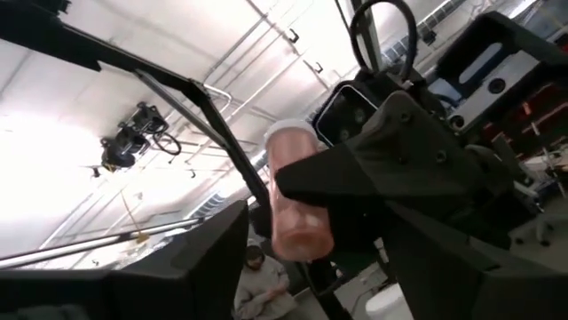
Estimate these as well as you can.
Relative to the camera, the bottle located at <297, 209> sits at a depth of 0.11 m.
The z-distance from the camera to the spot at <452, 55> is 0.14 m.
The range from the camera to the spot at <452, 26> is 4.05 m.
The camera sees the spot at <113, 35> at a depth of 1.96 m.
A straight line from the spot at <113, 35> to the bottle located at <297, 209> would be 2.37 m long.
